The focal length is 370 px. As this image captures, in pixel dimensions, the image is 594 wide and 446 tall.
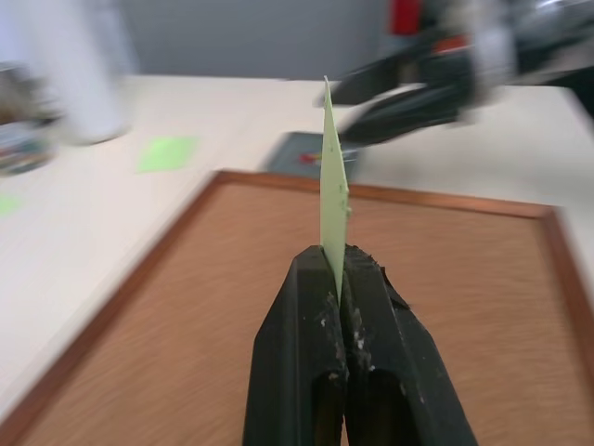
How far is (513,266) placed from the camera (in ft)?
0.909

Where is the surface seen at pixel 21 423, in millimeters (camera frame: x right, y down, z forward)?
(-162, 117, 214)

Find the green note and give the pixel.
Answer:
(333, 177)

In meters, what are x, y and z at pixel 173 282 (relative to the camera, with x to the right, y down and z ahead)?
(-0.100, 0.046, 0.298)

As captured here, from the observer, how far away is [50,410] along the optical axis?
8.64 inches

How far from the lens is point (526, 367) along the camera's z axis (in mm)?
214

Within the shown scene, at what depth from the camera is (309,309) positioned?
0.066 m

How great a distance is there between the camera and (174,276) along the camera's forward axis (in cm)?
30.3

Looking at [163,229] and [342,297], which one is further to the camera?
[163,229]

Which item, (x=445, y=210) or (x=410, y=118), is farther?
(x=445, y=210)

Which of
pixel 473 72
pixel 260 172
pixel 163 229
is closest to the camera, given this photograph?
pixel 473 72

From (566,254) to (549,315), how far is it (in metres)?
0.066

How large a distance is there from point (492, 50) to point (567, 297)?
176mm

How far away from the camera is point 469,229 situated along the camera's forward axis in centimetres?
31.1

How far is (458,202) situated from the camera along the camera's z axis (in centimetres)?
33.3

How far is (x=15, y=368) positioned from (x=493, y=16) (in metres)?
0.390

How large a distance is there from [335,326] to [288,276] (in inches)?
0.71

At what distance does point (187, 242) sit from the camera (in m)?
0.338
